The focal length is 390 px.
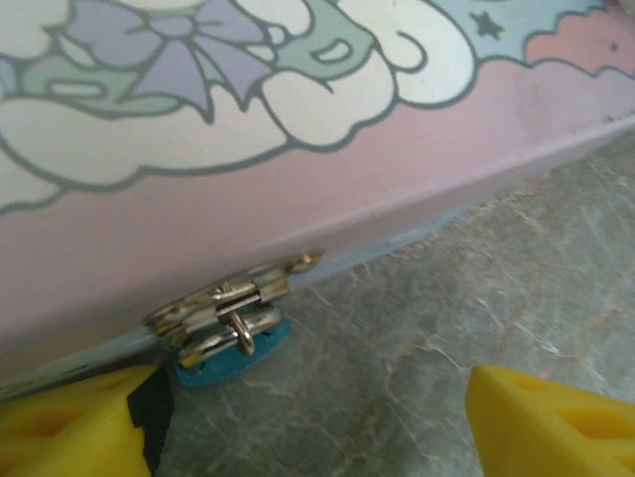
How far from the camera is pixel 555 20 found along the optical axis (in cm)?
6.8

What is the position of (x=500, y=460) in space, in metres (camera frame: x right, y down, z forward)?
(0.036, 0.043, 0.075)

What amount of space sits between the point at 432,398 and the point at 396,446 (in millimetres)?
18

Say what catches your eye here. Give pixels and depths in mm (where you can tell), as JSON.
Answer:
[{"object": "shiny metal hasp", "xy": [233, 304]}, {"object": "cartoon-printed tin", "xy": [298, 180], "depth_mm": 48}, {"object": "padlock", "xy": [225, 359], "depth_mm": 89}]

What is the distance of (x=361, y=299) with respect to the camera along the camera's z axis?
0.394 ft

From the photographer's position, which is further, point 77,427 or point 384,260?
point 384,260

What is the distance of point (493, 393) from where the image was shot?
0.08 metres

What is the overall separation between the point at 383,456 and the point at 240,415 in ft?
0.14

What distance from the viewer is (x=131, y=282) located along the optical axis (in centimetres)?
4.2

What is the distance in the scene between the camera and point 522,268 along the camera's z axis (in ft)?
0.47

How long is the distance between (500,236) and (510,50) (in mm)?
94

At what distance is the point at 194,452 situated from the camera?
9.4 cm

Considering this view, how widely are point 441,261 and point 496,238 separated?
0.090 ft

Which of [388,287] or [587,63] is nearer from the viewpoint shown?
[587,63]

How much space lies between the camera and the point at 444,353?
122mm

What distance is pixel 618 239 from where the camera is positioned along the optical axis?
16.3 centimetres

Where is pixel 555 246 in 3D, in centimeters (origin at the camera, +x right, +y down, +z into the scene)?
(9.4, 0.3, 15.1)

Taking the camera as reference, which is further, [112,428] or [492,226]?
[492,226]
